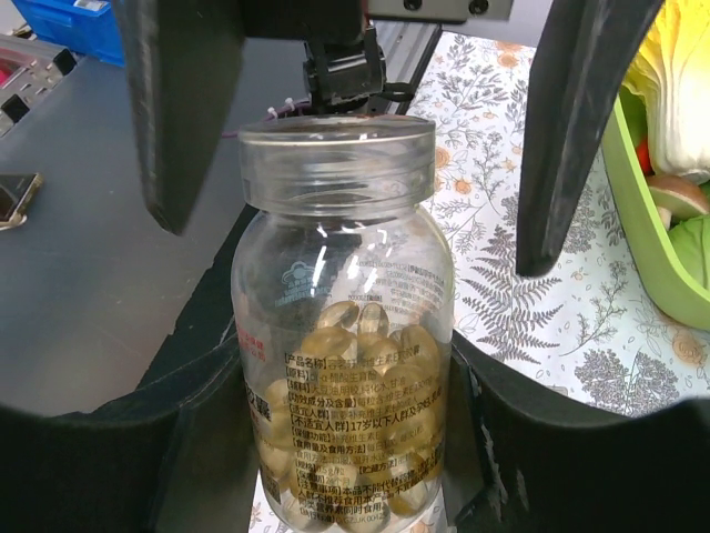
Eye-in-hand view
The estimated depth of the surface at (36, 224) from the camera is 51.4 cm.
The distance between the camera and the surface at (373, 99) comes out to 58.0 cm.
From where the picture was taken, the surface at (449, 235) is about 47.9 cm away.
Of the surface at (291, 429) and the surface at (658, 22), the camera is farther from the surface at (658, 22).
The surface at (271, 154) is at a depth of 7.6 cm.
From the viewpoint of this photo, the surface at (511, 178) is 51.5 cm away.
